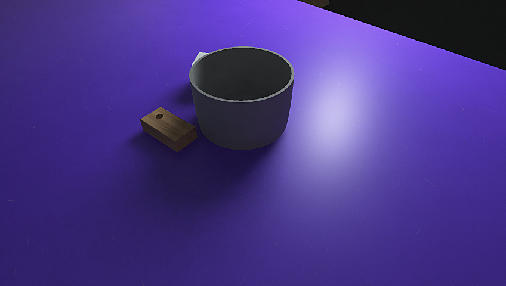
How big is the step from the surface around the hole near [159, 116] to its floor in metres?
0.004
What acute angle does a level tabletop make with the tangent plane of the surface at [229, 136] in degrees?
86
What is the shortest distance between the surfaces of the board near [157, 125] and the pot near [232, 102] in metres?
0.007
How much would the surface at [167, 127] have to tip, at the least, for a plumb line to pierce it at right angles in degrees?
0
